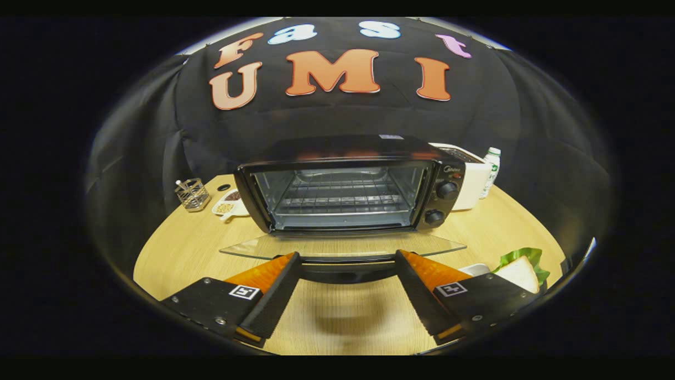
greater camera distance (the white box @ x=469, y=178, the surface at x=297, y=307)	The white box @ x=469, y=178.
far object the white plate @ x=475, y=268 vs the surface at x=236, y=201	The surface at x=236, y=201.
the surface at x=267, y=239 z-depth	14.1 inches.
